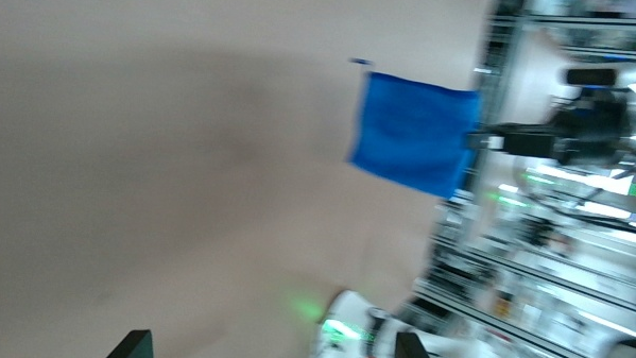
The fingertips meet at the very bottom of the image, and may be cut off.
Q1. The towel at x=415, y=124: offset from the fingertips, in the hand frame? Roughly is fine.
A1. right 16 cm; up 13 cm; forward 39 cm

